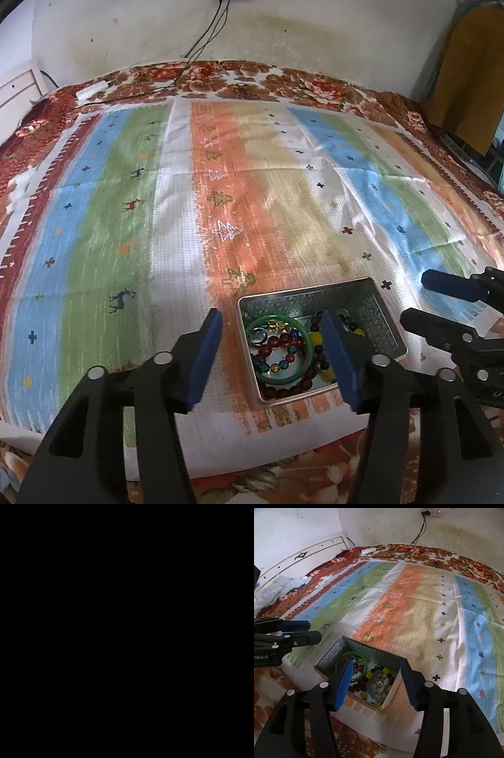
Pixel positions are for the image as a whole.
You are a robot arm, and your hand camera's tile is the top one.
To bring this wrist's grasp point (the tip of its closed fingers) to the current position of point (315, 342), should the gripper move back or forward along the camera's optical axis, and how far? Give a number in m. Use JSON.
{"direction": "forward", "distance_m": 0.098}

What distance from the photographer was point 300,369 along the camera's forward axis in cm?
20.7

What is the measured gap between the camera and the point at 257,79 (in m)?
0.802

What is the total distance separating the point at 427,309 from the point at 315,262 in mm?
196

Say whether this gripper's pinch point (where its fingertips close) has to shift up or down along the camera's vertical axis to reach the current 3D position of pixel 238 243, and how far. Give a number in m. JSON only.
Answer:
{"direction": "up", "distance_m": 0.048}

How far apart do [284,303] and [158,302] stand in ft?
0.448

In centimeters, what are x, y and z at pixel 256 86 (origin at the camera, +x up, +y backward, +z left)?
(64.9, -77.4, -0.5)

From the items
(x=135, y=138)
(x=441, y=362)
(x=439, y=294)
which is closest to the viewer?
(x=441, y=362)

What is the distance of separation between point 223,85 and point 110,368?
0.932m

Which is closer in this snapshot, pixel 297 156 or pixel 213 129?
pixel 297 156

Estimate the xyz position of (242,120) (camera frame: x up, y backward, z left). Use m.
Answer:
(0.352, -0.572, 0.031)

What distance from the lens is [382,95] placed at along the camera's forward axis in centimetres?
91.0

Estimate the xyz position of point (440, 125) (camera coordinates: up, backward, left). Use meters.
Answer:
(0.677, -0.818, -0.961)

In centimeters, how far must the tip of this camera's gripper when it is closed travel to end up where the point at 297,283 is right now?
16.8

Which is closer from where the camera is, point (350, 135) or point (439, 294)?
point (439, 294)

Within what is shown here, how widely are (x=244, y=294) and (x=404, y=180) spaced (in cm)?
54.1

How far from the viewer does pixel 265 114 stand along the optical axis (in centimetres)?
62.3

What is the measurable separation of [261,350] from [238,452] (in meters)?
0.110

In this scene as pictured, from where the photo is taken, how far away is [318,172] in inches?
17.93

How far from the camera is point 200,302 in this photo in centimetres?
25.6

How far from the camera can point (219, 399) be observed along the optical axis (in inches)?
7.56

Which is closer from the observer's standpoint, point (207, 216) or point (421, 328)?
point (421, 328)

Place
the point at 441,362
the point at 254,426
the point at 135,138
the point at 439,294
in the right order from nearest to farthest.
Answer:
the point at 254,426
the point at 441,362
the point at 439,294
the point at 135,138

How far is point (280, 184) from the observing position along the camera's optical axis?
41.3 cm

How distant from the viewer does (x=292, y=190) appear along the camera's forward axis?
408 mm

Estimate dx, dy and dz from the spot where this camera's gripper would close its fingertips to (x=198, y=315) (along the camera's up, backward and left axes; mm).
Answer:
(-30, -117, 69)

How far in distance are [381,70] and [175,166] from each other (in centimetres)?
125.0
